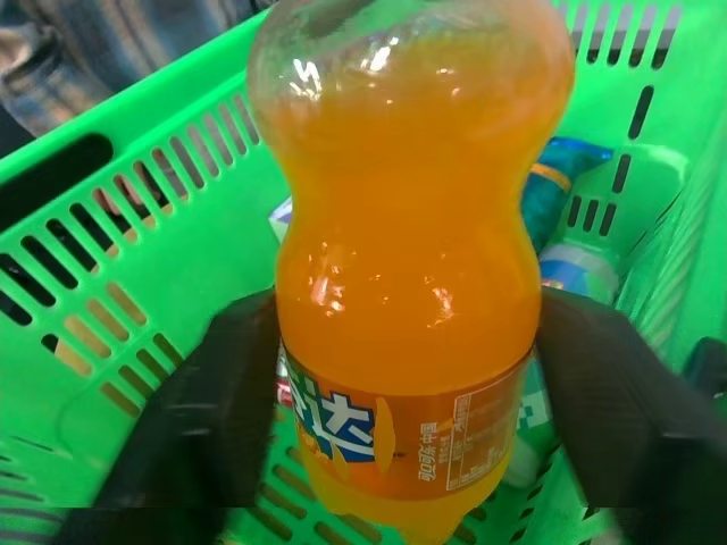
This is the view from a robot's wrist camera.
Give me the depth of the orange drink bottle seen at (409, 284). (Unit: centimeters)
7.8

is the camera less than 48cm away from the green basket seen at (136, 284)
True or false?
true

The orange drink bottle seen at (409, 284) from pixel (51, 214), distance? (Unit: centimeters)
20.6

Pick the nearer of pixel (613, 285) and pixel (503, 120).
pixel (503, 120)

In this image, is pixel (494, 366) over 4cm away from the camera? True or false?
true

distance camera pixel (409, 136)
(Unit: centimeters)
7.1

Pixel (51, 214) or pixel (291, 261): which one is farther away from the camera?
pixel (51, 214)

what depth is pixel (320, 92) at
(Unit: centimeters)
7.0

